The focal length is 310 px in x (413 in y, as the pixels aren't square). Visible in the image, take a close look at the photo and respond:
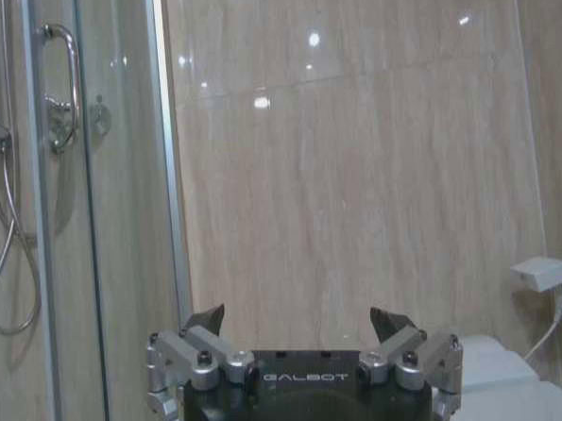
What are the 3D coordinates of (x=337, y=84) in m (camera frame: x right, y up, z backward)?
(0.167, 0.284, -0.921)

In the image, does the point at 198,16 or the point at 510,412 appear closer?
the point at 510,412

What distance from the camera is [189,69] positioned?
0.93 meters

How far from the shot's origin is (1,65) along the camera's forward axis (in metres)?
0.82

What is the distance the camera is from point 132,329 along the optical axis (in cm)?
57.3

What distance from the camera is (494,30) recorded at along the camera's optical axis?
922 mm

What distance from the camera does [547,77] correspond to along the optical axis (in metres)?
0.84

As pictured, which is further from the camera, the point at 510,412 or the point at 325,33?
the point at 325,33

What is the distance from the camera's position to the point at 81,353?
429 mm

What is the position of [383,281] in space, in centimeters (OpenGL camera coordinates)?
(28.5, -15.1, -85.2)

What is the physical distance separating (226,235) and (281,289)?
0.647 ft

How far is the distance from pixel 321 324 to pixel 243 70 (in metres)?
0.60

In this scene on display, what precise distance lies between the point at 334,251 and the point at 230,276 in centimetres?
29.9

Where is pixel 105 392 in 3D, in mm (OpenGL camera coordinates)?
(-266, -206, -455)

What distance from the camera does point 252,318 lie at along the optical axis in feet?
2.75

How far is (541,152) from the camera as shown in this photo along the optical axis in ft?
2.85

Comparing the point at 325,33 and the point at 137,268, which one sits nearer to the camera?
the point at 137,268

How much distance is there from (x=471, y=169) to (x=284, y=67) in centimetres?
59.7

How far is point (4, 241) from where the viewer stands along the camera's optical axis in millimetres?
782

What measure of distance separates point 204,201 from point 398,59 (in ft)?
2.17

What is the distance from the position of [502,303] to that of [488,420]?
42.9 centimetres
